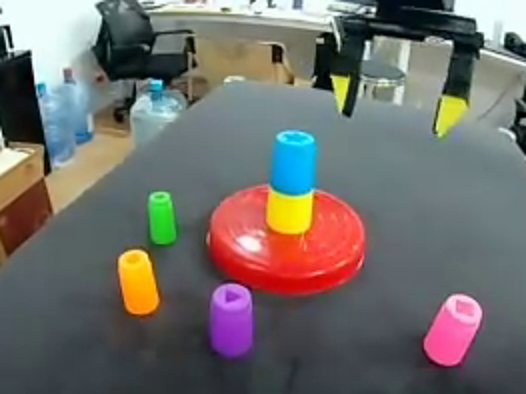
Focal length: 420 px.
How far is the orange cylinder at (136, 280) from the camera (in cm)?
38.8
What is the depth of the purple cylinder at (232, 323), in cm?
35.0
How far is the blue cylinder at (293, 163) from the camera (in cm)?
42.7
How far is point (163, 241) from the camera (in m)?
0.465
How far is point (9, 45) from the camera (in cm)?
165.2
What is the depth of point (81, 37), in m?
2.307
